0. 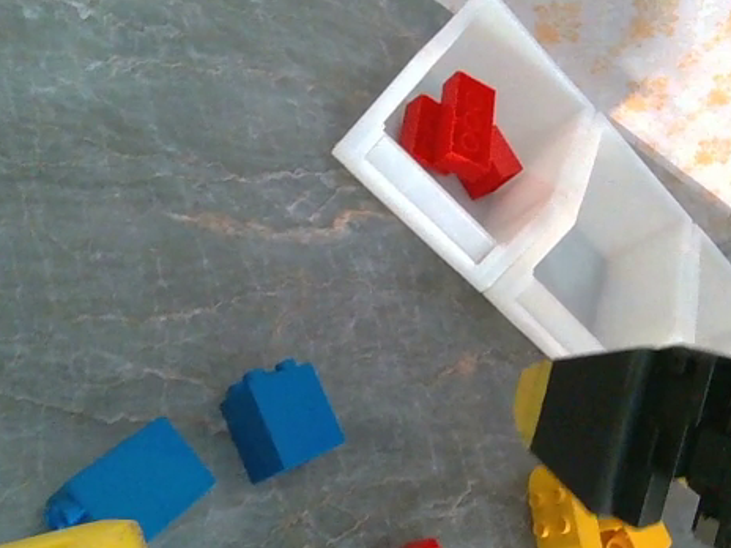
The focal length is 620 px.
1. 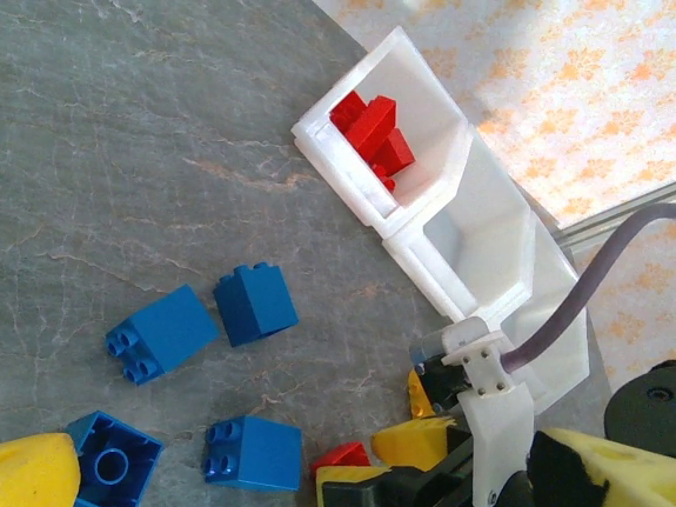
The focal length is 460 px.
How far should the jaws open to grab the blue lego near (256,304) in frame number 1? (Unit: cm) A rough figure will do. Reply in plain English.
For the blue lego near (256,304) in frame number 1, the width is 4 cm.

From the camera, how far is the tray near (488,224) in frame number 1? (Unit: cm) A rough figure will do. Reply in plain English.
The picture puts the tray near (488,224) in frame number 1 at a depth of 53 cm.

